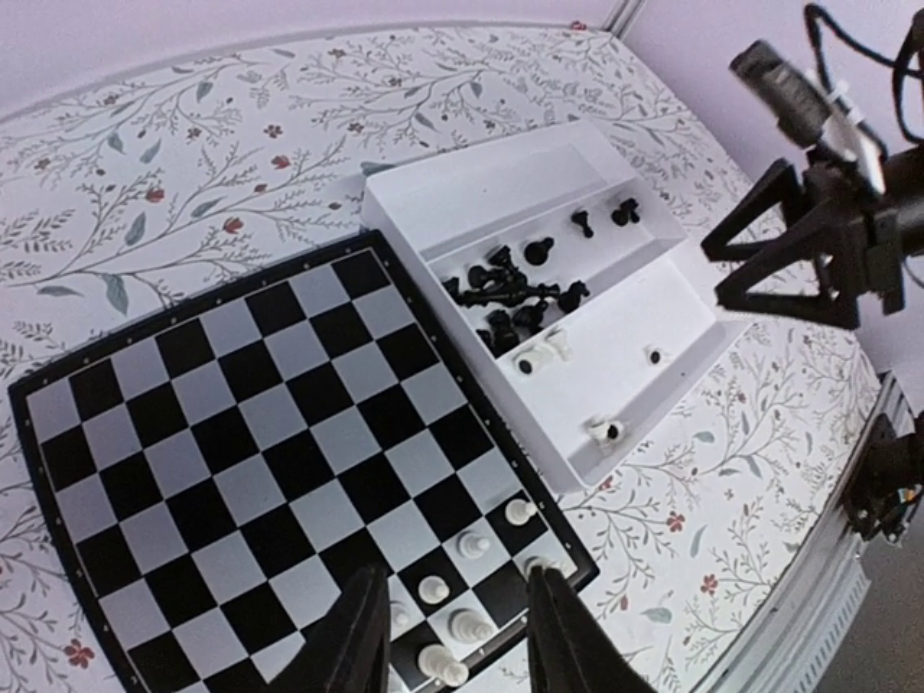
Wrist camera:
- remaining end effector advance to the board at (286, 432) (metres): 0.154
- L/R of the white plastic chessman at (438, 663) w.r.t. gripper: left
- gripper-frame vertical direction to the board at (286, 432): down
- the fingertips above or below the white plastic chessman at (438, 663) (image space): above
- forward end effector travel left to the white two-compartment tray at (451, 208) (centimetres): 33.6
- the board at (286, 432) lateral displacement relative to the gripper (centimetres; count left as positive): 9.9
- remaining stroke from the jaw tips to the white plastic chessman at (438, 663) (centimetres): 6.5
